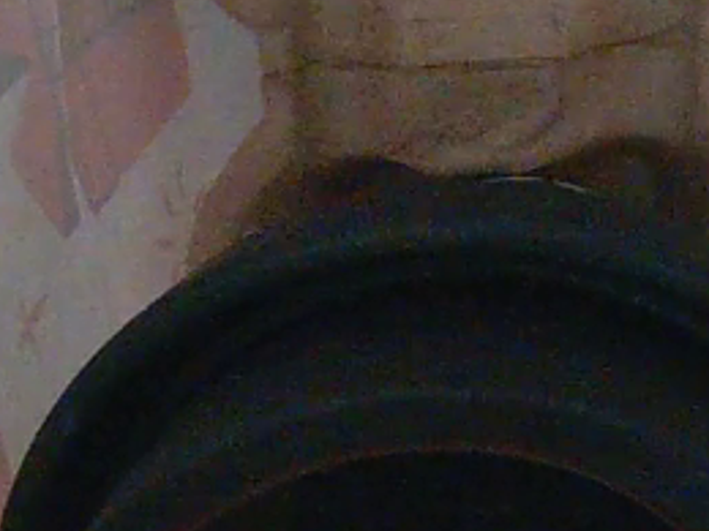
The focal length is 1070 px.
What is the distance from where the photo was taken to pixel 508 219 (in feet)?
0.261

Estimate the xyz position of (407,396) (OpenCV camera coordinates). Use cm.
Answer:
(0.3, 0.8, 6.8)

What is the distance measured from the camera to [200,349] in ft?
0.275

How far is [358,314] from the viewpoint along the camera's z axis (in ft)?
0.259

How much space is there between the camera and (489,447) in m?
0.068

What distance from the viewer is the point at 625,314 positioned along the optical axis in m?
0.080

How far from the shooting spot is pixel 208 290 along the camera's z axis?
0.082m

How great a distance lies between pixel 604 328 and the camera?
0.077 metres

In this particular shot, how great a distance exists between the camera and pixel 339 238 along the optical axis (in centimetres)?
8.0

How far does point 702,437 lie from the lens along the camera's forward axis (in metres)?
0.069

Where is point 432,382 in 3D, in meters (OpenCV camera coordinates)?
(0.005, 0.008, 0.068)

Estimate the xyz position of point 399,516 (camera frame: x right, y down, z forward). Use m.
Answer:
(0.003, 0.018, 0.076)

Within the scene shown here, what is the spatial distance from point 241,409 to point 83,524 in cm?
2.7
